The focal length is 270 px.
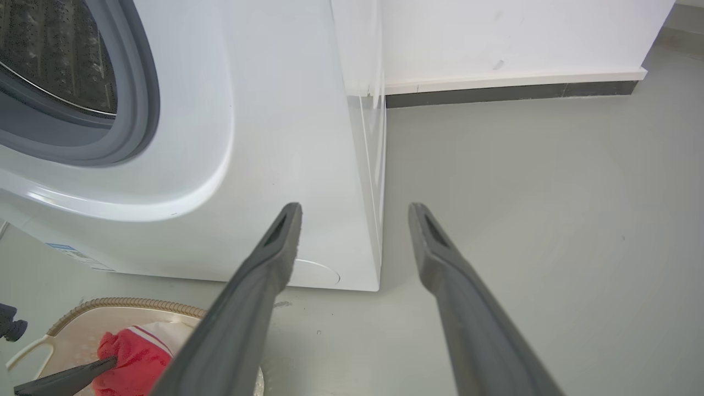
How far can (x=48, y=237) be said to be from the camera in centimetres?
44.7

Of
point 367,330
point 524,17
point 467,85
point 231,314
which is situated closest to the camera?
point 231,314

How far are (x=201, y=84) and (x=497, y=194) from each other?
573mm

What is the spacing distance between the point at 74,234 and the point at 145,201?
0.199 metres

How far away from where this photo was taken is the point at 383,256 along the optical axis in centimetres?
52.4

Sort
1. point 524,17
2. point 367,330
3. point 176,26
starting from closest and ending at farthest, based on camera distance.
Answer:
point 176,26
point 367,330
point 524,17

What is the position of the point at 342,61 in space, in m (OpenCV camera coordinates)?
(-0.005, -0.085, 0.172)

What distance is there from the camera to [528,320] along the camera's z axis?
413 millimetres

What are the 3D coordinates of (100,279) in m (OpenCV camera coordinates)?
(-0.553, 0.189, 0.582)

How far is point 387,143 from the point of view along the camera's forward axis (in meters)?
0.742

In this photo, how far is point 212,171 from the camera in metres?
0.281

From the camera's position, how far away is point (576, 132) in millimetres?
655

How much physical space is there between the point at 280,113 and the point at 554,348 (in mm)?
489

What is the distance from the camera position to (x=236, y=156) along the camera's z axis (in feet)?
0.767

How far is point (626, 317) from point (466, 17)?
0.680 meters

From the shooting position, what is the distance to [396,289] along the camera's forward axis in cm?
47.9

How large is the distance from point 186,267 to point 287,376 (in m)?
0.247

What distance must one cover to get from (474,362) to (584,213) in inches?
24.56

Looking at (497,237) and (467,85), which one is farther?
(467,85)

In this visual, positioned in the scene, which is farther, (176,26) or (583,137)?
(583,137)

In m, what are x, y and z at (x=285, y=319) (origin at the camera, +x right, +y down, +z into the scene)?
(-0.114, 0.219, 0.473)

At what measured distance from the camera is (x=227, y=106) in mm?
211

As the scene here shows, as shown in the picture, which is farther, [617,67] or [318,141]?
[617,67]
